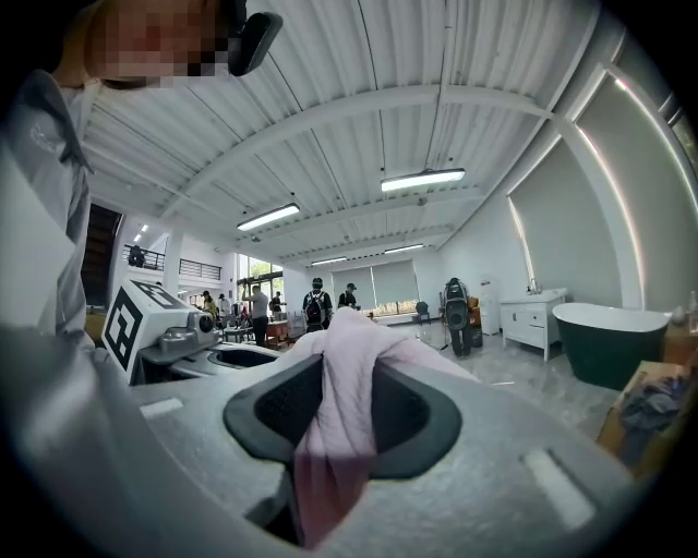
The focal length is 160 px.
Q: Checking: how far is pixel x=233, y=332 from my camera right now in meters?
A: 2.91m
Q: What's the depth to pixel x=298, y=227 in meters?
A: 3.20m
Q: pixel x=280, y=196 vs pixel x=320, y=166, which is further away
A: pixel x=280, y=196
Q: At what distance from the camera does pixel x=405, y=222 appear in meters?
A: 3.81m
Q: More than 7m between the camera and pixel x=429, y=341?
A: no
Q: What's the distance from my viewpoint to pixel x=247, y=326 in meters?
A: 3.29m
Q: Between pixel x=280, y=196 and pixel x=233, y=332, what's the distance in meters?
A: 2.81m
